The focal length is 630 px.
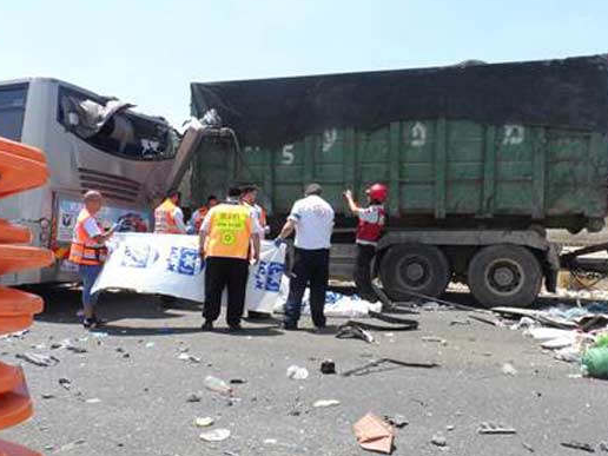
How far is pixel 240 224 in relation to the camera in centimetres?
674

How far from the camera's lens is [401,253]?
9.07 m

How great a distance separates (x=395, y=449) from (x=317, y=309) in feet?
12.4

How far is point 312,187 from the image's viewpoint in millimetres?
7141

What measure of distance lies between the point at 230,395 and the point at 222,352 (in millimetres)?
1303

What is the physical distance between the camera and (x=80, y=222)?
6737 millimetres

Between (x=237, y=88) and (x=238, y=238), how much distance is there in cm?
385

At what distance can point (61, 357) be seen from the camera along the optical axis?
5.19m

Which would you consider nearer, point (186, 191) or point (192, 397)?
point (192, 397)

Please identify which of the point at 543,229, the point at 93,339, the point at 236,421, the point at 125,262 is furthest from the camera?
the point at 543,229

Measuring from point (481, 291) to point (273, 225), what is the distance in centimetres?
335

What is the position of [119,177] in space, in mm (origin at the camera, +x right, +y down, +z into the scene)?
(-2485, -682, 8567)

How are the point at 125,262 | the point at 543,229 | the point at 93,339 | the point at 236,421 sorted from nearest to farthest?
the point at 236,421
the point at 93,339
the point at 125,262
the point at 543,229

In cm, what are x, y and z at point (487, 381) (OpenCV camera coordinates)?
(134, 112, 454)

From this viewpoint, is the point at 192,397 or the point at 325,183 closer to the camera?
the point at 192,397

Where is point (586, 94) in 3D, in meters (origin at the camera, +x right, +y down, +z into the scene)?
(3.71, -1.75, 8.22)

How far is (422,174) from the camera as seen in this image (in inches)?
352

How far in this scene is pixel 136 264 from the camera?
7364 mm

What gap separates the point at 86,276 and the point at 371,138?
4.46 m

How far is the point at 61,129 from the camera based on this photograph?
7.52m

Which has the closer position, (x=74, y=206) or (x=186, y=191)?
(x=74, y=206)

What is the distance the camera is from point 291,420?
364 cm

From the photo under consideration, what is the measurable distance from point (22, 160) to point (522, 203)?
8.22m
